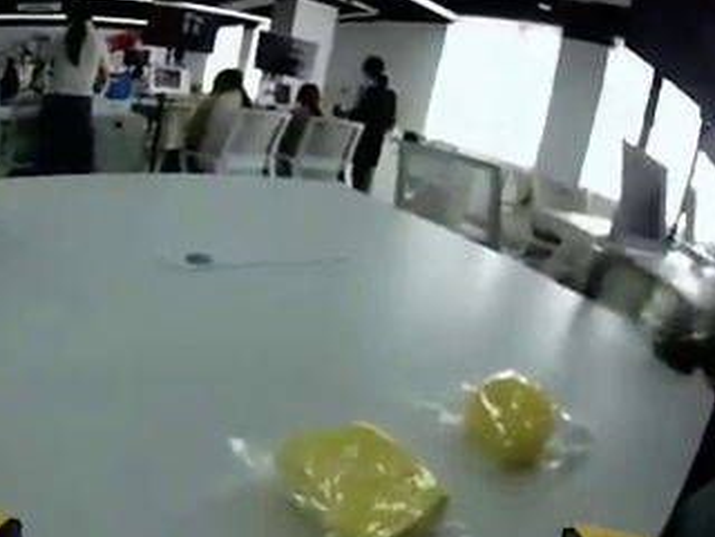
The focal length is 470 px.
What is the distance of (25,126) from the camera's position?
7.552 feet

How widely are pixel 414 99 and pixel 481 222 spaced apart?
341.2 cm

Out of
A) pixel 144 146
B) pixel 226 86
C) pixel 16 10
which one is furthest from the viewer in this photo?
pixel 16 10

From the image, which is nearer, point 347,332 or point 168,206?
point 347,332

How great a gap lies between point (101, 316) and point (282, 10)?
5.370 meters

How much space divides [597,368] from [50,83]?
2734 millimetres

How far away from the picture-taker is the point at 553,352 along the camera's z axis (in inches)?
22.31

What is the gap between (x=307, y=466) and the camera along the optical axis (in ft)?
0.809

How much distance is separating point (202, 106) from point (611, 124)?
307.1 centimetres

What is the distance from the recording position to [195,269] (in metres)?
0.525

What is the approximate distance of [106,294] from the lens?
1.374ft

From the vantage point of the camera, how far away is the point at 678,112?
2.634 m

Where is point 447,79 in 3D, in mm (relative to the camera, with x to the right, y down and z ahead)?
(935, -1860, 4372)

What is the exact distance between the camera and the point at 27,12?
3.891 m

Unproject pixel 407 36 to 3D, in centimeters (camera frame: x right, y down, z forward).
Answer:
(59.4, -243.8, 457.0)

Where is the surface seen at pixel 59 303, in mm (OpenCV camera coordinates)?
(-280, 30, 382)

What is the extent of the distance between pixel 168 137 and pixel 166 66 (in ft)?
1.769

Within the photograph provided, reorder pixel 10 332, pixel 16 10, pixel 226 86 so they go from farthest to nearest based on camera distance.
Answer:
pixel 16 10, pixel 226 86, pixel 10 332

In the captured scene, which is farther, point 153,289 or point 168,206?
point 168,206

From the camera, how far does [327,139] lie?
9.007 ft

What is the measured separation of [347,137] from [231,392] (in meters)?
2.592

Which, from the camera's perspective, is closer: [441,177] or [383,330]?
[383,330]

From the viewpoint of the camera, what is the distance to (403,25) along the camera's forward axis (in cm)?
458.8
